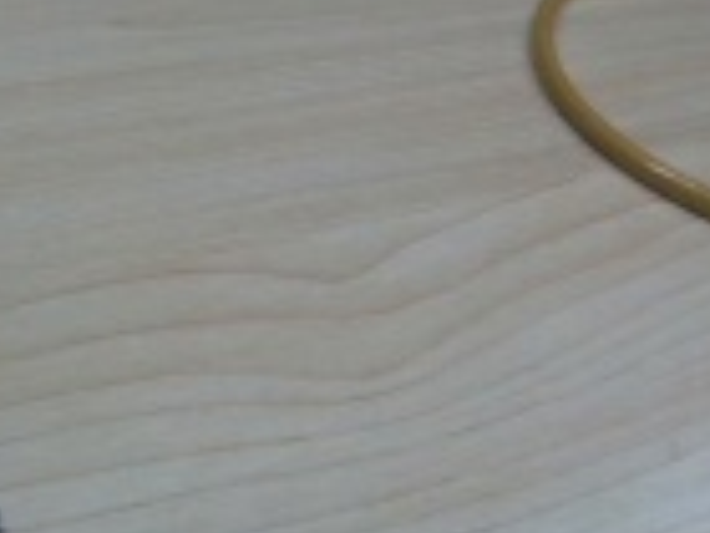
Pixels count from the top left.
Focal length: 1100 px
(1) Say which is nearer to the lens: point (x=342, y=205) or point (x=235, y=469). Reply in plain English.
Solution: It's point (x=235, y=469).
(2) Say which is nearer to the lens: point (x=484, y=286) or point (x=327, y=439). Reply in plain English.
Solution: It's point (x=327, y=439).
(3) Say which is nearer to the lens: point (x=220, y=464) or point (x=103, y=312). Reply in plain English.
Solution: It's point (x=220, y=464).
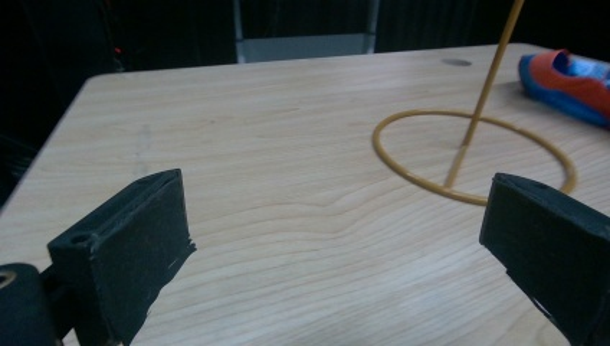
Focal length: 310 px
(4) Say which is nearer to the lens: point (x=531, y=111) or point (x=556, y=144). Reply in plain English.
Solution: It's point (x=556, y=144).
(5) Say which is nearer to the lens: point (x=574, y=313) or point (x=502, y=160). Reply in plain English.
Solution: It's point (x=574, y=313).
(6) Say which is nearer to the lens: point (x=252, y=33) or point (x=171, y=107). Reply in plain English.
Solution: It's point (x=171, y=107).
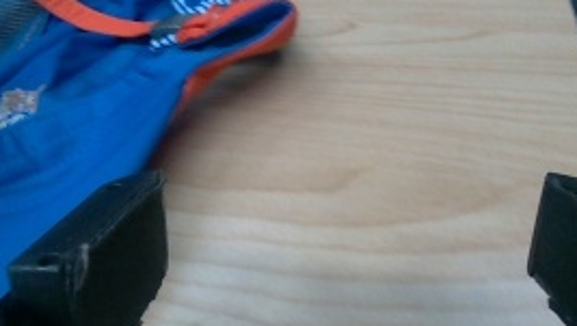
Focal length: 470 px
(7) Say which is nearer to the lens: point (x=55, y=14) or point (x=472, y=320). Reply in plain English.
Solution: It's point (x=472, y=320).
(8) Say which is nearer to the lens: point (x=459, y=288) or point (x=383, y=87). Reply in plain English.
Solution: It's point (x=459, y=288).
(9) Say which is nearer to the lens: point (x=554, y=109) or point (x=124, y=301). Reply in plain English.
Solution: It's point (x=124, y=301).
